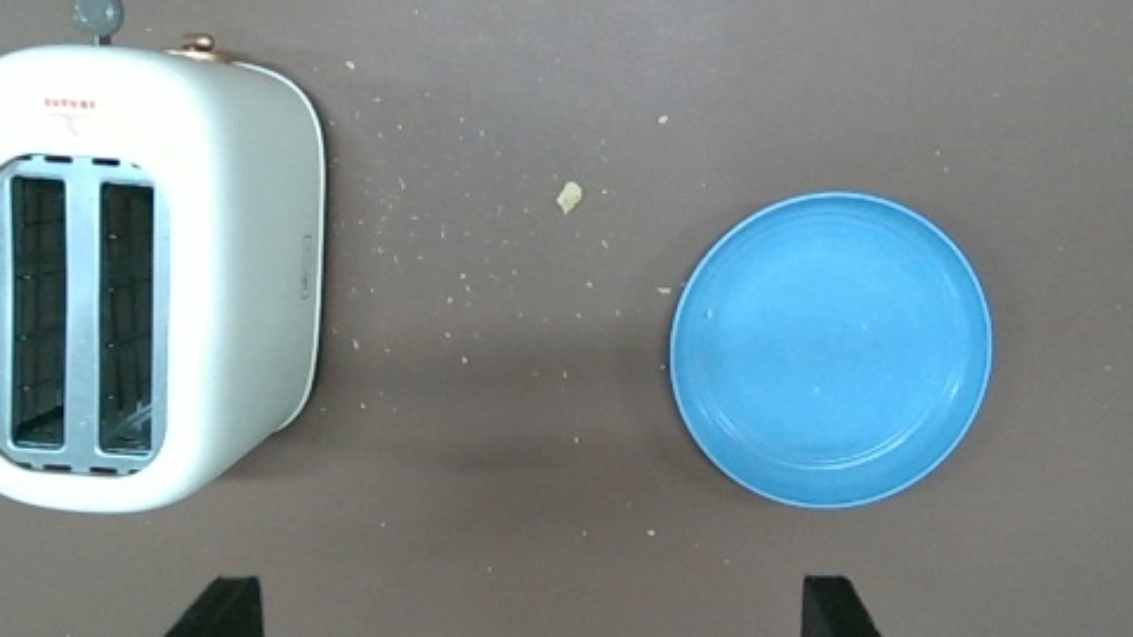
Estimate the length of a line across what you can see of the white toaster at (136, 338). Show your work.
Real size ≈ 21.3 cm
Opposite edges: (136, 50), (136, 508)
Apparent size = 508 − 50 = 458 px
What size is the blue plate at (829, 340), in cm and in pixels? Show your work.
Real size ≈ 19.6 cm
Opposite edges: (671, 349), (990, 349)
Apparent size = 990 − 671 = 319 px
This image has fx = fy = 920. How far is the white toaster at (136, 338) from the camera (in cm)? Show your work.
Distance = focal length × real size / apparent size = 920 × 21.3 / 458 = 42.8 cm
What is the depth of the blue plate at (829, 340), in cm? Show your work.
Distance = focal length × real size / apparent size = 920 × 19.6 / 319 = 56.5 cm
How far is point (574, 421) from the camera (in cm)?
58.9
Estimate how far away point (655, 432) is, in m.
0.590
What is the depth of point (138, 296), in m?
0.448
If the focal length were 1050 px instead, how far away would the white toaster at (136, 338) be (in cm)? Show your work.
Distance = focal length × real size / apparent size = 1050 × 21.3 / 458 = 48.8 cm
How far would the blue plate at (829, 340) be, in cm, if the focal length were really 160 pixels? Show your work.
Distance = focal length × real size / apparent size = 160 × 19.6 / 319 = 9.8 cm
